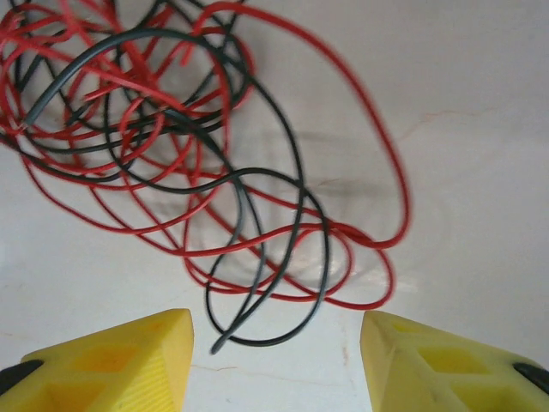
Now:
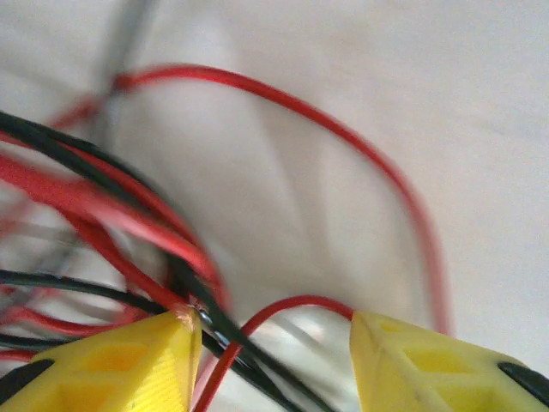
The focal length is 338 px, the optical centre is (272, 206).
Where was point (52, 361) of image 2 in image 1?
on the gripper
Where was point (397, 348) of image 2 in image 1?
on the gripper
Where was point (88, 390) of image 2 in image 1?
on the gripper
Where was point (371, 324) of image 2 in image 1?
on the gripper
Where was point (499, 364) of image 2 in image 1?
on the gripper
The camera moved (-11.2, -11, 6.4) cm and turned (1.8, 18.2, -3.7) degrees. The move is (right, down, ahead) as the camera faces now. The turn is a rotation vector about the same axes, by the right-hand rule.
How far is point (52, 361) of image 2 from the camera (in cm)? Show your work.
Same point in image 1: it moves with the camera, so can't triangulate
Depth: about 6.4 cm
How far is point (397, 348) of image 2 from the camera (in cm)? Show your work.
Same point in image 1: it moves with the camera, so can't triangulate
Depth: about 7.0 cm
